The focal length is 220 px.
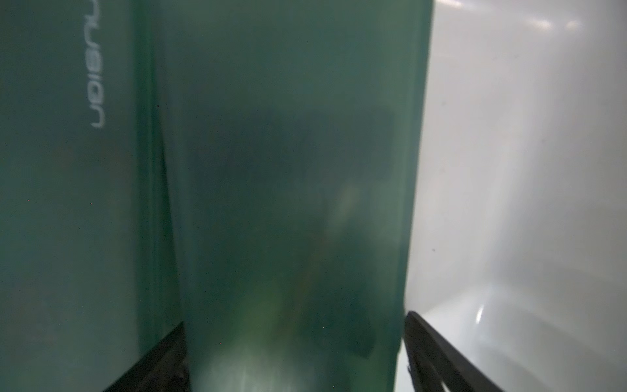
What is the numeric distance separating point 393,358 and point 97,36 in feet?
0.52

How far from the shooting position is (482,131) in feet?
0.26

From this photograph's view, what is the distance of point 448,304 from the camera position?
0.09 m

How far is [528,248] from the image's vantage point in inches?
3.34

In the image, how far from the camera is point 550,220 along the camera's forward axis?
81 millimetres

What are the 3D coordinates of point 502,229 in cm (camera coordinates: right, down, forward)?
(7.8, 1.1, 8.6)

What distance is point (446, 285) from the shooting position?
9.2cm

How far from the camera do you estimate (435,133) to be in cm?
8.0

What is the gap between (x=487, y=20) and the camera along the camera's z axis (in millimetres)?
72

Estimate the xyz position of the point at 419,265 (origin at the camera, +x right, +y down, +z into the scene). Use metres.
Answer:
(0.048, 0.026, 0.091)

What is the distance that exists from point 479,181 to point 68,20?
0.488ft

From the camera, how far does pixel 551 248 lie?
0.266 ft

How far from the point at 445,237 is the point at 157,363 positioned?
0.11m
